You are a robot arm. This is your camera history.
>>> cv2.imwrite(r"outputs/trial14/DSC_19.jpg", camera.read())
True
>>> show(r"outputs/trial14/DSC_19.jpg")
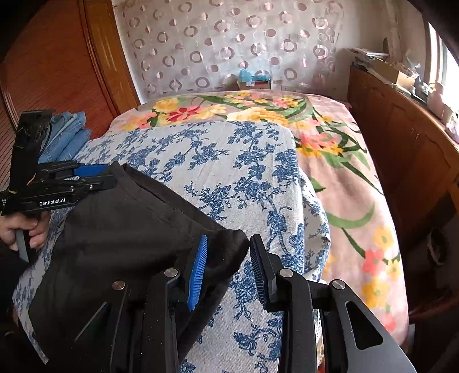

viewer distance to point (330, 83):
1284 mm
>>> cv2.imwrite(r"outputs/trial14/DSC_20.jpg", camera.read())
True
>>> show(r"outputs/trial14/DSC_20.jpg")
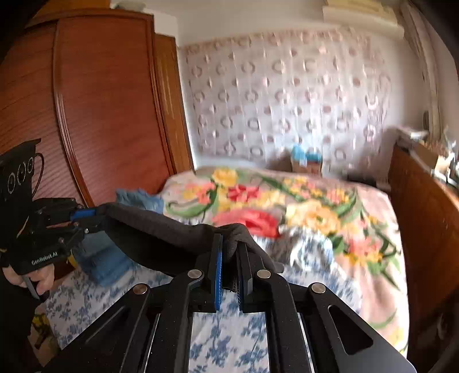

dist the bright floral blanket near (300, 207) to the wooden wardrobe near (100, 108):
1211 mm
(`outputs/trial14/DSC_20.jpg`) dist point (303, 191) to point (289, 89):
1102 mm
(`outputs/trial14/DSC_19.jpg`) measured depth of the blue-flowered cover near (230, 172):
215 mm
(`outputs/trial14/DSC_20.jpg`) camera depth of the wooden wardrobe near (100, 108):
683 mm
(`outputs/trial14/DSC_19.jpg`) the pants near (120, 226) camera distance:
165 mm
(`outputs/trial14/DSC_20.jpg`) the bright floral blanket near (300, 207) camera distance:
926 mm
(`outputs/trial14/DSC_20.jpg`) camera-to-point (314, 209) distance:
900 mm
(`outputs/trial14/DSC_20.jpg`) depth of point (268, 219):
874 mm
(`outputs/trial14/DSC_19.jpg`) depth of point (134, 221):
170 mm
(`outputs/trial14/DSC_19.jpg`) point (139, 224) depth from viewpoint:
168 mm
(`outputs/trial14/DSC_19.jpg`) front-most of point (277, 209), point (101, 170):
Point (277, 209)
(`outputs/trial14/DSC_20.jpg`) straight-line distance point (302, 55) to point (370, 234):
1625 mm
